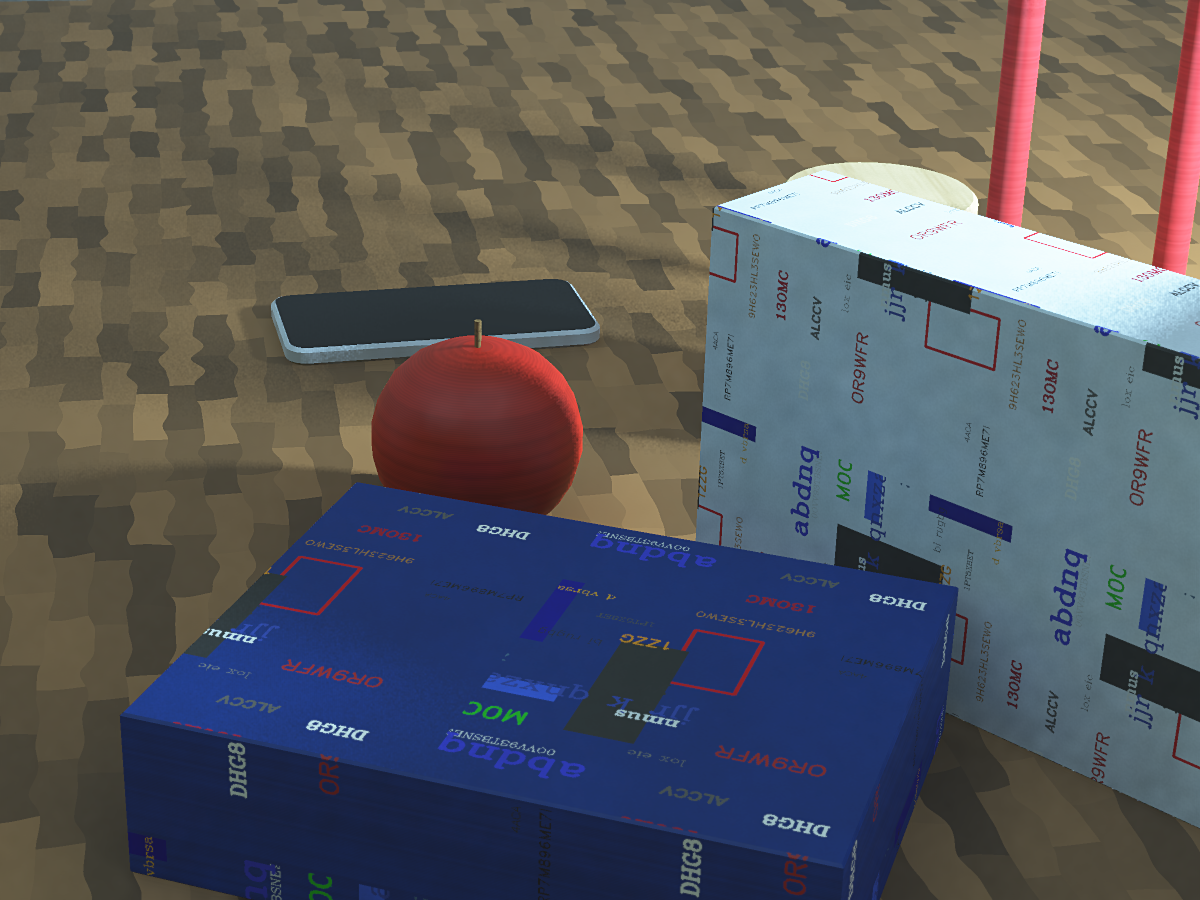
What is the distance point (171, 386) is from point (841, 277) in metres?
0.36

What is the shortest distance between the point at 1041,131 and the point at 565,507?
1.934 feet

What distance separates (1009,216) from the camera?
40.73 inches

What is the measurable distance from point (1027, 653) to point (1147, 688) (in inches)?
1.68

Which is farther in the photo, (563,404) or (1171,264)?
(1171,264)

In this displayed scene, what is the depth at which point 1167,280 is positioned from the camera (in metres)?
0.71

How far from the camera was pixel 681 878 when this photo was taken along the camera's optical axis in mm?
602

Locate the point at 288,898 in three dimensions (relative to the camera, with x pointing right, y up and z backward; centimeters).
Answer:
(-8.8, -12.6, -64.8)

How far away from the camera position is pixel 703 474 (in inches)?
31.57

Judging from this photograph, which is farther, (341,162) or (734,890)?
(341,162)

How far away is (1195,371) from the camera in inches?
25.72

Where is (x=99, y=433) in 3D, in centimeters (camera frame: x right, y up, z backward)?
(-20.4, 0.7, -93.8)

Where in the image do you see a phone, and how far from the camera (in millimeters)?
(429,319), 1040 millimeters

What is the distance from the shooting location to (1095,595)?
0.70m

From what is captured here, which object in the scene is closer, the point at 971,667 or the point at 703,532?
the point at 971,667

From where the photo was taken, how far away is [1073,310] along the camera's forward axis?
68.4cm

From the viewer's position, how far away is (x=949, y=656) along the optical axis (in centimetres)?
73.0

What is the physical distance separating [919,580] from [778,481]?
7.2 centimetres
